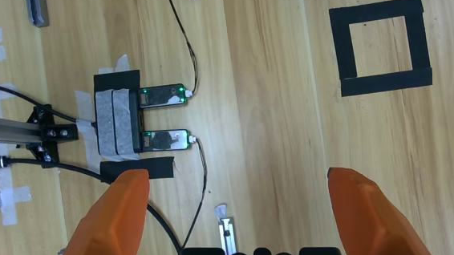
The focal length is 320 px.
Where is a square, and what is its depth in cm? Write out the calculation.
Position in the image: (376, 12)
Edges: (335, 53), (426, 40)
Apparent span = √((426 − 335)² + (53 − 40)²) = 92 px
Physical span ≈ 10.3 cm
Distance from the camera = focal length × physical span ÷ apparent span = 320 × 10.3 ÷ 92 = 35.8 cm
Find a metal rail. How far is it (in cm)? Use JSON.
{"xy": [2, 127], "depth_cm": 29.4}
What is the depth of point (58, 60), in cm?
37.6
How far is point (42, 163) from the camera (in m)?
0.36
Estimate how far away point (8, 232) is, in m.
0.38
